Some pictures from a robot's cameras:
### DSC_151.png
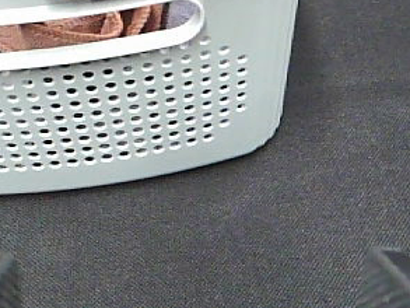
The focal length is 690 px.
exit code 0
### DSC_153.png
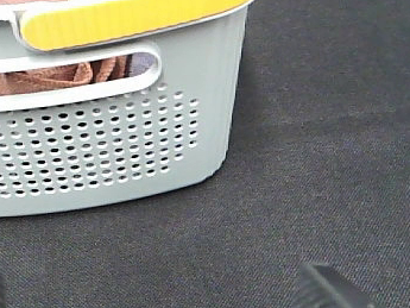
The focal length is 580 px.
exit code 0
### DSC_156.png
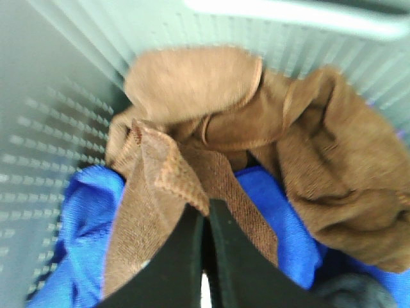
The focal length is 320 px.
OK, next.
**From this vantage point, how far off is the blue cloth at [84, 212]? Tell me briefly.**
0.214 metres from the camera.

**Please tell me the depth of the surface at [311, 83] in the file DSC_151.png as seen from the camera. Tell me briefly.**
Roughly 0.485 metres.

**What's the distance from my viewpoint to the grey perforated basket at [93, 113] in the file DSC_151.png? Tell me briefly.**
Around 0.370 metres.

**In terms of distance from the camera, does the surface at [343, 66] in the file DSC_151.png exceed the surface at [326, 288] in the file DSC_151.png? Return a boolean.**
True

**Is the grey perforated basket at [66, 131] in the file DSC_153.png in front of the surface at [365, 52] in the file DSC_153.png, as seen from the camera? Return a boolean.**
True

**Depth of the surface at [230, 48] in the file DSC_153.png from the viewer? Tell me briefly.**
I'd estimate 0.345 metres.

